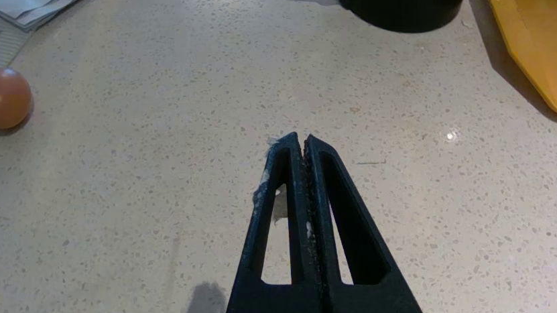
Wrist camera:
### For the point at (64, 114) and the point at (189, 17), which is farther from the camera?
the point at (189, 17)

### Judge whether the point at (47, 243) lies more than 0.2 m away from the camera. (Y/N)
Y

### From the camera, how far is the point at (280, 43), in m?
Roughly 0.457 m.

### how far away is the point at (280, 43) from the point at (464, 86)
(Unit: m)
It's about 0.187 m.

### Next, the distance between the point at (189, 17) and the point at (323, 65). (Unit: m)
Approximately 0.160 m.

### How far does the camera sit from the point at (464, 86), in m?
Depth: 0.432 m.

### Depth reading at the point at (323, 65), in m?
The point at (323, 65) sits about 0.441 m away.

